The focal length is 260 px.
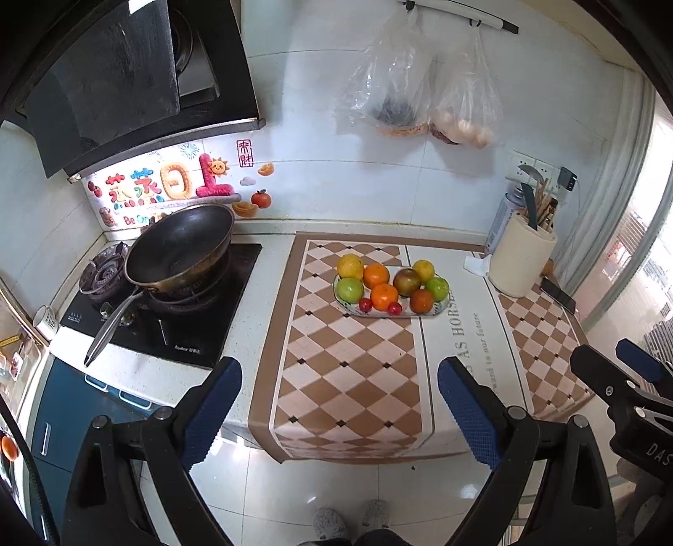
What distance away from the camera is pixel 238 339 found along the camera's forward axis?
1.697 ft

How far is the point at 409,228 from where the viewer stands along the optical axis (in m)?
0.754

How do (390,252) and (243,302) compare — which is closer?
(243,302)

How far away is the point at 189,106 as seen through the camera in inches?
16.25

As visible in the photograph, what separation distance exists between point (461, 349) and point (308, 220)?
21.73 inches

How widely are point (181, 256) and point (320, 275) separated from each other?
1.290ft

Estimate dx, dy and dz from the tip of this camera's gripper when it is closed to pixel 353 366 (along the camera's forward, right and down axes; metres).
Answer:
(0.354, 0.029, 0.125)

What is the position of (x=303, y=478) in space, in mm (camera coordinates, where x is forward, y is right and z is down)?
(892, -154, 854)

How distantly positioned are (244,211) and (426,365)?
0.664m

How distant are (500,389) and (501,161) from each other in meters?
0.596

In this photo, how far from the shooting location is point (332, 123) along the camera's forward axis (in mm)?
543

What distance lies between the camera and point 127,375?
1.390ft

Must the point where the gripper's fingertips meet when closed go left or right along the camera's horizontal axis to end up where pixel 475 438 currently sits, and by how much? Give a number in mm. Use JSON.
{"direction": "right", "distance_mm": 50}

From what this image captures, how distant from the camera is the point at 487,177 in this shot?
1.985 feet

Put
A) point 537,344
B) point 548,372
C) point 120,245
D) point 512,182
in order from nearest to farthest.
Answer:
point 548,372
point 537,344
point 512,182
point 120,245

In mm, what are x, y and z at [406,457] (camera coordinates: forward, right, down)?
(539, 175, 446)

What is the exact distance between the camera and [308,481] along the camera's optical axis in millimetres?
883

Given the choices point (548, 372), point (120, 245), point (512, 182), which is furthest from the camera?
point (120, 245)

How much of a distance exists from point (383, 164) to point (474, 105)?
0.953 feet

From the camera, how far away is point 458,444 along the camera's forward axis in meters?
0.466

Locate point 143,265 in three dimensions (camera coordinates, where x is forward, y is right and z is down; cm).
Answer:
(52.0, -49.6, -4.9)

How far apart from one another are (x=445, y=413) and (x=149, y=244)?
81.1cm

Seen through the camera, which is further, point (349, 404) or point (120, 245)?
point (120, 245)

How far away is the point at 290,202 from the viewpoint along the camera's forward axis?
71.8 centimetres

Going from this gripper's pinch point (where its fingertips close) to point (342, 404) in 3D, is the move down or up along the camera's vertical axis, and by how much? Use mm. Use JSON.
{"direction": "down", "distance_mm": 182}

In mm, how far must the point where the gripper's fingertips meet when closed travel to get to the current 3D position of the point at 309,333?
416

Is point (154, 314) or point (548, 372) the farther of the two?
point (154, 314)
